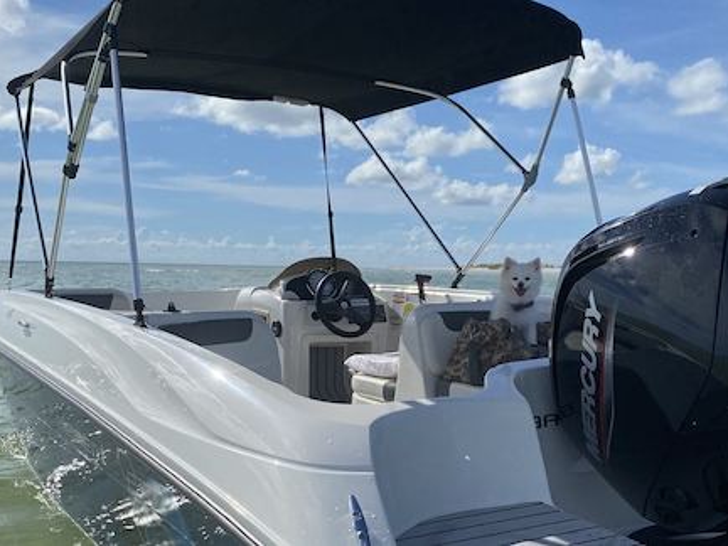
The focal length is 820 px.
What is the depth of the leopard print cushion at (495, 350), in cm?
297.5
